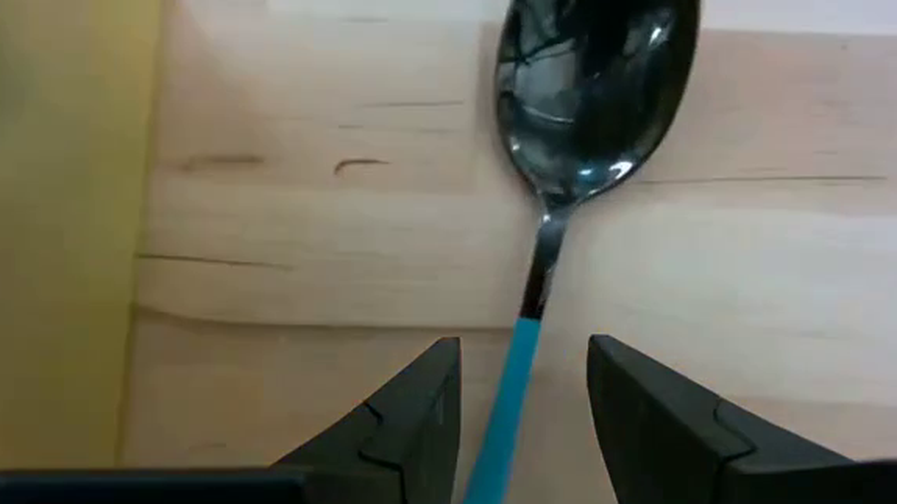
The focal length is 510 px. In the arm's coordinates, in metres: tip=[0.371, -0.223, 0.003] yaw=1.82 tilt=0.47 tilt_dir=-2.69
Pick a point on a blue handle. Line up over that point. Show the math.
Blue handle: pixel (504, 408)
Where the gripper would land: (534, 361)
Gap right in the image ≈ -0.007 m
Gap up in the image ≈ -0.011 m
Image right, in the arm's axes = (cos(yaw), sin(yaw)) = (cos(1.82), sin(1.82)) = (-0.247, 0.969)
Image up, in the arm's axes = (-sin(yaw), cos(yaw)) = (-0.969, -0.247)
Move = gap right * image right + gap up * image up = -0.007 * (-0.247, 0.969) + (-0.011) * (-0.969, -0.247) = (0.012, -0.004) m
Goal = tip + move = (0.371, -0.223) + (0.012, -0.004) = (0.383, -0.227) m
Distance to move = sqrt(0.012^2 + (-0.004)^2) = 0.013 m
Lined up before moving (within 0.02 m)? 0.013 < 0.02, so yes
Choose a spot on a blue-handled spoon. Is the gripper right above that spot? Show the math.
Blue-handled spoon: pixel (590, 78)
Where the gripper would land: (534, 361)
Gap right in the image ≈ 0.012 m
Gap up in the image ≈ 0.060 m
Image right, in the arm's axes = (cos(yaw), sin(yaw)) = (cos(1.82), sin(1.82)) = (-0.247, 0.969)
Image up, in the arm's axes = (-sin(yaw), cos(yaw)) = (-0.969, -0.247)
Move = gap right * image right + gap up * image up = 0.012 * (-0.247, 0.969) + 0.060 * (-0.969, -0.247) = (-0.061, -0.003) m
Goal = tip + move = (0.371, -0.223) + (-0.061, -0.003) = (0.310, -0.226) m
Distance to move = sqrt((-0.061)^2 + (-0.003)^2) = 0.061 m
Lined up (within 0.02 m)? 0.061 >= 0.02, so no
